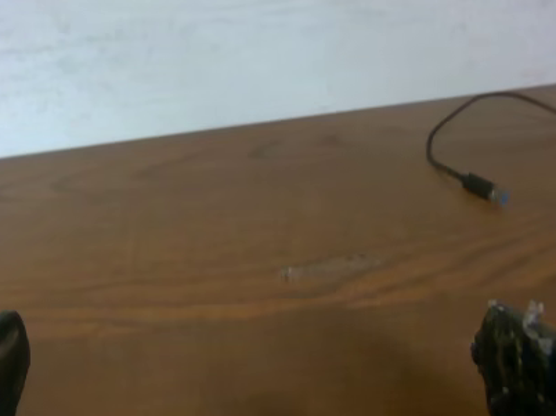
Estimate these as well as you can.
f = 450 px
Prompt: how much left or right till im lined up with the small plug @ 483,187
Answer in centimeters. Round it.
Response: For the small plug @ 483,187: 22 cm to the right.

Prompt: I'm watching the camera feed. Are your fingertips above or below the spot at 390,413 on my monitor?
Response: The fingertips appear above the spot at 390,413 in the camera image.

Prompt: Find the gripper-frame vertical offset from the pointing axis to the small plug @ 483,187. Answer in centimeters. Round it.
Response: The gripper's vertical error to the small plug @ 483,187, expressed in its own frame, is 9 cm down.

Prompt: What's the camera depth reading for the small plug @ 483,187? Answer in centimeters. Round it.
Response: I'd estimate 41 cm.

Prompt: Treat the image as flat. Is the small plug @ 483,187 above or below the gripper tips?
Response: In the image, the small plug @ 483,187 is above the gripper tips.

